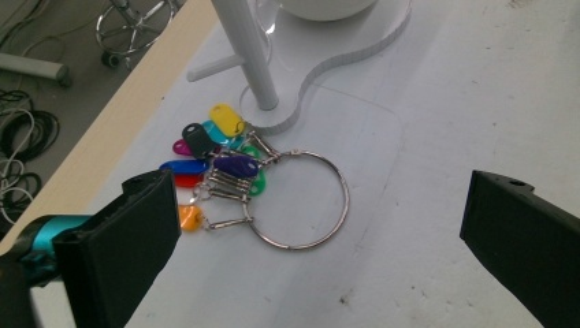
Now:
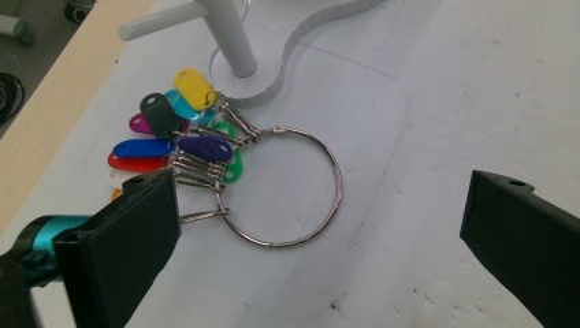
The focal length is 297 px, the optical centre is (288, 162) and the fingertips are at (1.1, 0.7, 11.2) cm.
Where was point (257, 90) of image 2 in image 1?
[279, 121]
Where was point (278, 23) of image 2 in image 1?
[295, 68]
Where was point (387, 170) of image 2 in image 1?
[387, 185]
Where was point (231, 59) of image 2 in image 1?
[259, 96]
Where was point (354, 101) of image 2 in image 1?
[359, 130]
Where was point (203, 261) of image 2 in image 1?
[231, 261]
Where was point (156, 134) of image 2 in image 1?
[195, 155]
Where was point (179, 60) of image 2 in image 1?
[214, 98]
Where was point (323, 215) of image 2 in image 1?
[333, 223]
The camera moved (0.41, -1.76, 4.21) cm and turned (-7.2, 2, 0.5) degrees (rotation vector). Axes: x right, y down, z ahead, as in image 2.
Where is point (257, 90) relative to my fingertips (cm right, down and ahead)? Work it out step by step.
Match in image 1: (279, 121)
Lens distortion: small, but the point shifts too little to triangulate reliably
Depth ≈ 21.7 cm
Right of the camera = (x - centre x) × depth / focal length = (257 - 288) × 21.7 / 297 = -2.3 cm
Down from the camera = (y - centre y) × depth / focal length = (90 - 162) × 21.7 / 297 = -5.3 cm
Offset = (right, down, depth) - fingertips = (-2.3, -5.3, 21.7) - (1.1, 0.7, 11.2) = (-3.4, -6.0, 10.5) cm
Would closing now pinch that exact spot? no
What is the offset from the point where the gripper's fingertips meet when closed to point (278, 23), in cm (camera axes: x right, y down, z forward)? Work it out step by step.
Match in image 1: (295, 68)
Lens distortion: small
Corrected for the turn = (295, 68) rotated by (7.2, -2, -0.5) degrees = (284, 25)
Disparity in x = 284 - 278 = 6 px, too small to triangulate
Depth ≈ 22.9 cm
Right of the camera = (x - centre x) × depth / focal length = (278 - 288) × 22.9 / 297 = -0.8 cm
Down from the camera = (y - centre y) × depth / focal length = (23 - 162) × 22.9 / 297 = -10.7 cm
Offset = (right, down, depth) - fingertips = (-0.8, -10.7, 22.9) - (1.1, 0.7, 11.2) = (-1.9, -11.4, 11.7) cm
Would closing now pinch that exact spot? no
